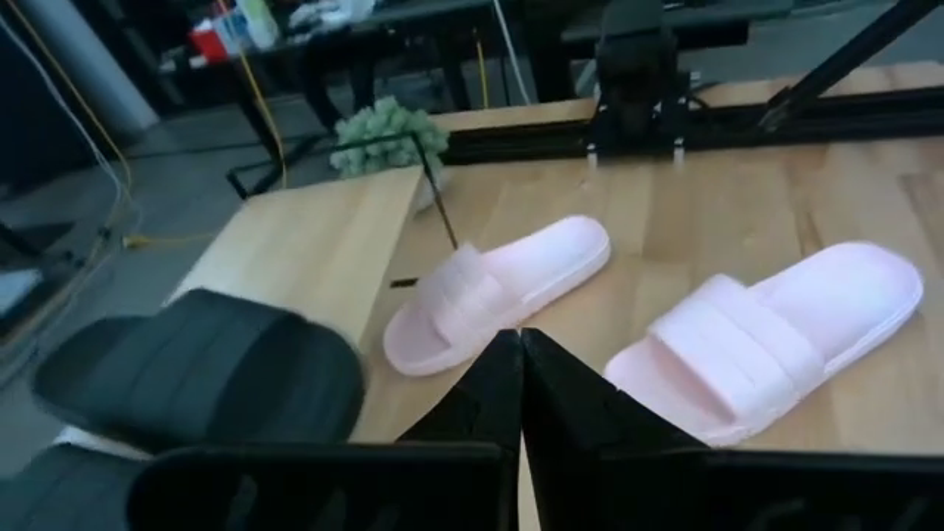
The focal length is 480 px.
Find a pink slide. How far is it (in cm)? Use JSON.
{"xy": [745, 347], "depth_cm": 32.2}
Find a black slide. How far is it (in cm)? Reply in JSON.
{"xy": [214, 373], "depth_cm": 22.6}
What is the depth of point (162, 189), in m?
3.500
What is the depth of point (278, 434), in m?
0.223
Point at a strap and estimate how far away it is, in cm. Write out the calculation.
Position in the image: (466, 300)
Edge pixels: (433, 327), (493, 275)
Apparent span = √((493 − 433)² + (327 − 275)²) = 79 px
Real span ≈ 7.1 cm
Depth = focal length × real span / apparent span = 480 × 7.1 / 79 = 43.1 cm
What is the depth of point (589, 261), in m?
0.472
